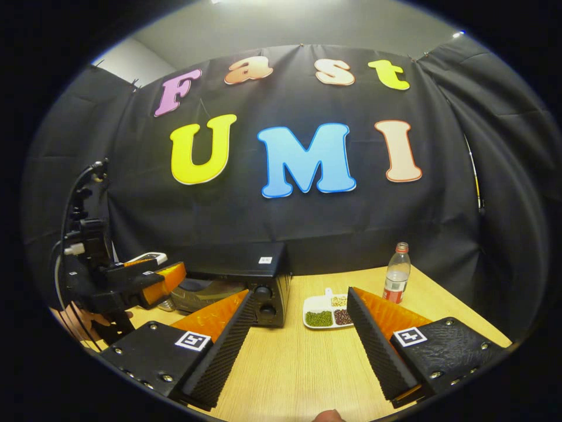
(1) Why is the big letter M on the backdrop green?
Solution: The letter M is actually blue, not green.
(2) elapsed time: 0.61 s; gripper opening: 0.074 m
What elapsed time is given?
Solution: The elapsed time given is 0.61 s.
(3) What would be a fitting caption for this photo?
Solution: Gripper over a table with colorful letters behind
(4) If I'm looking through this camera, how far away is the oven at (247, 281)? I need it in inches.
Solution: roughly 14.6 inches
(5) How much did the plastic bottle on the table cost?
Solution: The photo doesn't show what the bottle cost, so I can't tell.
